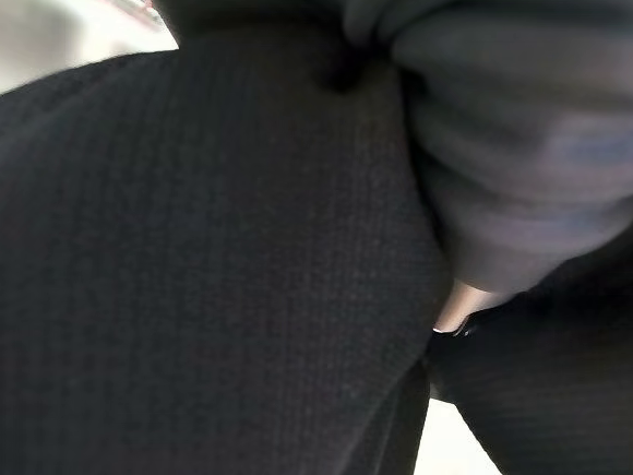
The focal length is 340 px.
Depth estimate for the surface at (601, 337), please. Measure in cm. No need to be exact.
About 7 centimetres.
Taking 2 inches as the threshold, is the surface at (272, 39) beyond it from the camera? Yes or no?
Yes.
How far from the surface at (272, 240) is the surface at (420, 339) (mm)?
About 38 millimetres.
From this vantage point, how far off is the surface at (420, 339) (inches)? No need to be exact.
About 3 inches.
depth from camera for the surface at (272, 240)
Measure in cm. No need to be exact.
About 6 centimetres.
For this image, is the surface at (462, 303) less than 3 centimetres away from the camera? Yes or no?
No.
